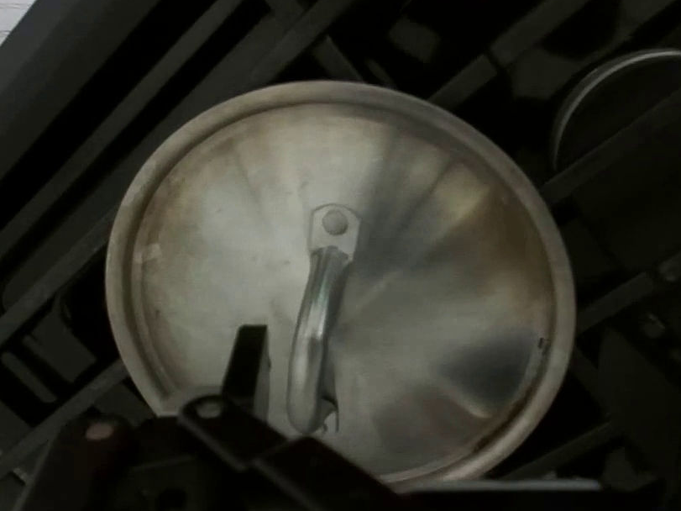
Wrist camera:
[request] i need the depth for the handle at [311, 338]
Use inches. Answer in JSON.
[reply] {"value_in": 8.4}
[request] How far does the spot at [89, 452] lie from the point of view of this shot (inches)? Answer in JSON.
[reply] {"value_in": 3.9}
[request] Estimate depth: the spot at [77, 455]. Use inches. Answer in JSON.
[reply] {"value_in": 3.9}
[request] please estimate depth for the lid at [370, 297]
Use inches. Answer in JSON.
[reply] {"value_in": 9.9}
